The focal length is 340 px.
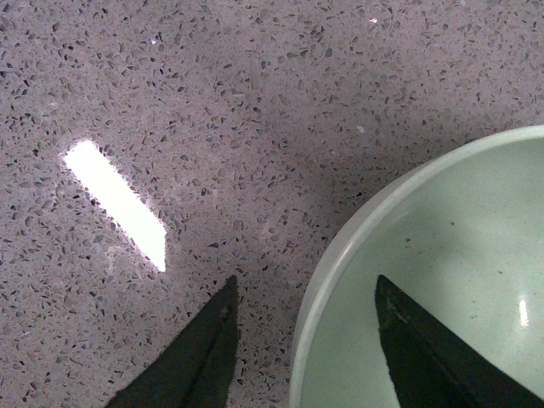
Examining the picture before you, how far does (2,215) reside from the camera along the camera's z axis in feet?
0.374

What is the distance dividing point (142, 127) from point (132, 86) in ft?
0.049

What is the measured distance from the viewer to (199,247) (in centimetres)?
12.5

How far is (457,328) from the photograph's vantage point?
0.136 m

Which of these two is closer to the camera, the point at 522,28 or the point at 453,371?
the point at 453,371

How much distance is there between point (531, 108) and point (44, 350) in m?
0.214

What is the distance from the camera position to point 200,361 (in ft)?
0.216

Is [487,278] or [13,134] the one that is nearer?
[13,134]

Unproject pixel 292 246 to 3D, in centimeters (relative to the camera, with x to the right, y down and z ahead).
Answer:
(0.8, 1.5, 13.0)

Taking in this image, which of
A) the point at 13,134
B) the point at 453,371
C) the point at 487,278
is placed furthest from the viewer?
the point at 487,278

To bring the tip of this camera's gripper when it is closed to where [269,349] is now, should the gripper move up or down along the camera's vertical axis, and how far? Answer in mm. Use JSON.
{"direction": "down", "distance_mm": 32}

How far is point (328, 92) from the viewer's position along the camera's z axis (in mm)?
130

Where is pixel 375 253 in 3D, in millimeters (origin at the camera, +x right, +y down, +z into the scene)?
(40, 18, 133)

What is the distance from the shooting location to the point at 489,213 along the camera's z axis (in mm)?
123

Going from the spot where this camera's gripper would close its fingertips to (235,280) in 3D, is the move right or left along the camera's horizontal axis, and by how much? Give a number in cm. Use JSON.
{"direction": "left", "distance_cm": 1.9}

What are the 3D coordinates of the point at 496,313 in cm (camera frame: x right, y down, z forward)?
(9.1, 4.3, 13.6)

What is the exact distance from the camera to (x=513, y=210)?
0.390ft

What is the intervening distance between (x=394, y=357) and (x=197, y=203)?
8.0 cm

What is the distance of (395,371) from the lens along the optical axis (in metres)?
0.087

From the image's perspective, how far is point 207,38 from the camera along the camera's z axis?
0.122m

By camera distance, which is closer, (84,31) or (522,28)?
(84,31)

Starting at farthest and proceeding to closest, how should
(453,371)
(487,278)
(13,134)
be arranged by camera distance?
(487,278) → (13,134) → (453,371)

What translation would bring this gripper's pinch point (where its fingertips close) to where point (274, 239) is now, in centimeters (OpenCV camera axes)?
(-0.7, -1.1, 2.8)

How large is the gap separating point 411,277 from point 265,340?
0.206 ft

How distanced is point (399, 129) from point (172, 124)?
0.287 ft

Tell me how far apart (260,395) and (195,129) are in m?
0.104

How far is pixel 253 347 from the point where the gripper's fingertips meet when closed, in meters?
0.045
